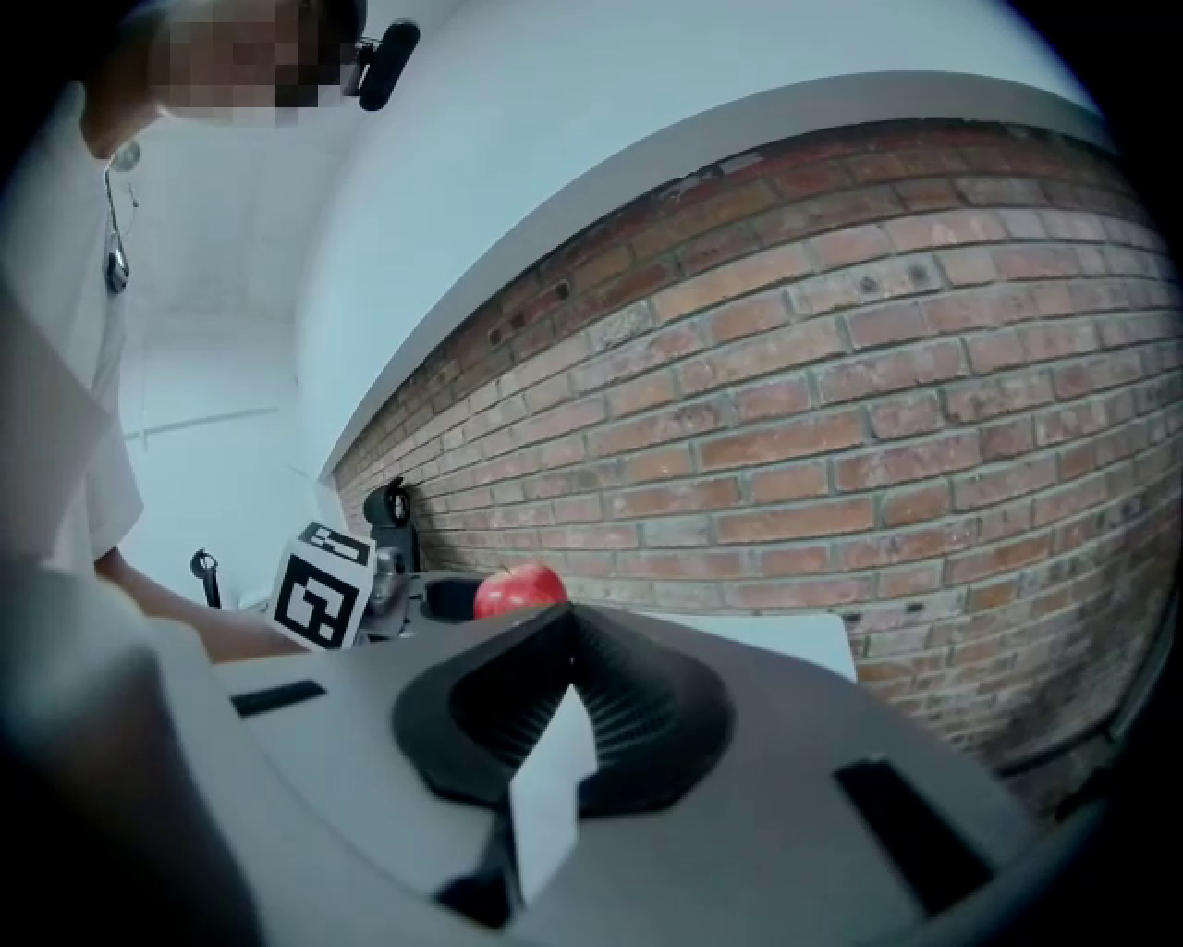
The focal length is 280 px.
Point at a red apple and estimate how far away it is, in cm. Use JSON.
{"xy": [527, 587], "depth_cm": 21.1}
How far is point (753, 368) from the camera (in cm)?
33.3
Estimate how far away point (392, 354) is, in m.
0.554
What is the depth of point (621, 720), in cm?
7.7
